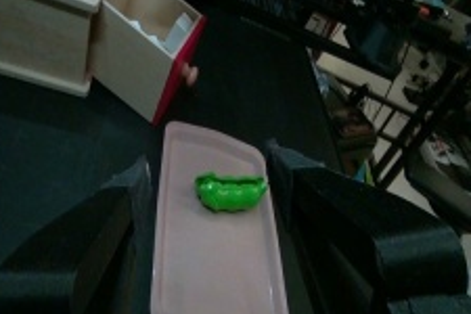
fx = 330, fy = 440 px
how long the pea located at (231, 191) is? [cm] Probably 8 centimeters.
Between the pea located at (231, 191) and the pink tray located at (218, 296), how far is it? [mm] 89 millimeters
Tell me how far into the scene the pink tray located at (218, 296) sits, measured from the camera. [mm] Maybe 347 millimeters.
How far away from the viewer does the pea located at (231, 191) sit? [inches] Approximately 15 inches.
